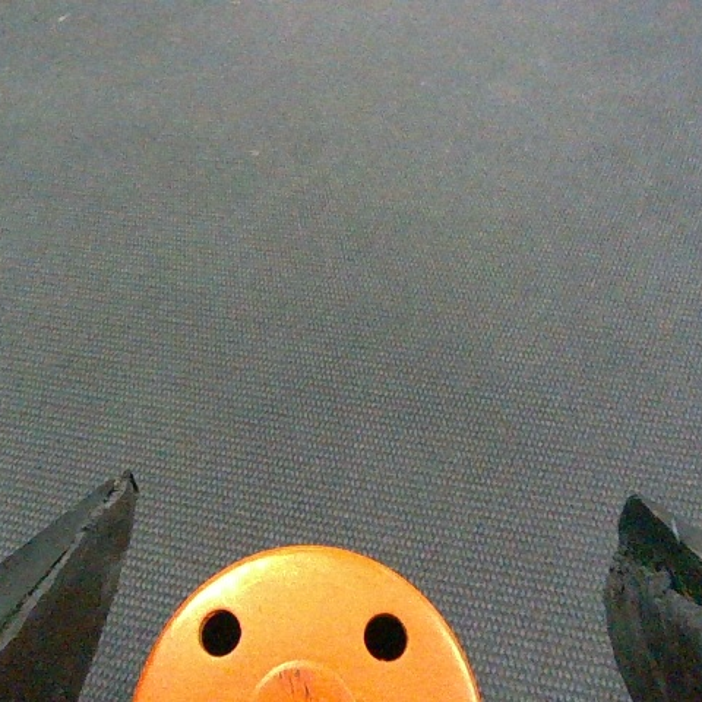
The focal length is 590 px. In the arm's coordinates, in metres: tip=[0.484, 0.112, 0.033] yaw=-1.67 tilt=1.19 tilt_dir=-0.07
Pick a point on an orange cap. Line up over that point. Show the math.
Orange cap: at (303, 626)
Going straight down, the gripper lands at: (353, 603)
Gap right in the picture ≈ -0.008 m
Gap up in the picture ≈ -0.024 m
Picture right, in the arm's axes = (cos(yaw), sin(yaw)) = (cos(-1.67), sin(-1.67)) = (-0.099, -0.995)
Picture up, in the arm's axes = (-sin(yaw), cos(yaw)) = (0.995, -0.099)
Move = gap right × picture right + gap up × picture up = -0.008 × (-0.099, -0.995) + (-0.024) × (0.995, -0.099) = (-0.023, 0.010) m
New position = tip + move = (0.484, 0.112) + (-0.023, 0.010) = (0.461, 0.122) m
Distance to move = √((-0.023)² + 0.010²) = 0.025 m
Lined up before moving (within 0.02 m)? 0.025 ≥ 0.02, so no
